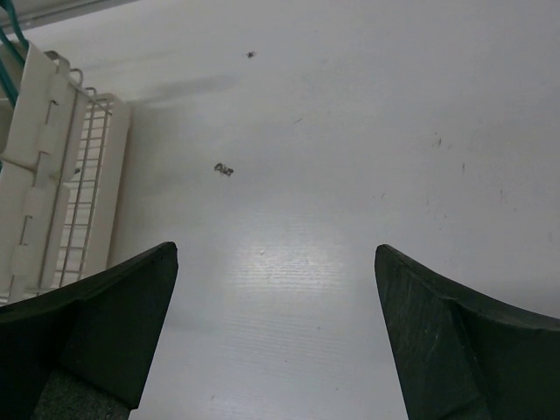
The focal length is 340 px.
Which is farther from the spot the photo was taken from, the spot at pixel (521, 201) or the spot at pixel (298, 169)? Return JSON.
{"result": "spot at pixel (298, 169)"}

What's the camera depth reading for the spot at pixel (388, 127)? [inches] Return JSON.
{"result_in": 15.6}

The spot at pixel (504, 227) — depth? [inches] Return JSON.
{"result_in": 13.3}

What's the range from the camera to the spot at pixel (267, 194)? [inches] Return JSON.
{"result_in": 16.7}

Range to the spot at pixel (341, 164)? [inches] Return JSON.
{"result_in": 15.9}

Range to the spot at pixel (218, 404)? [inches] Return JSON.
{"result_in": 15.4}

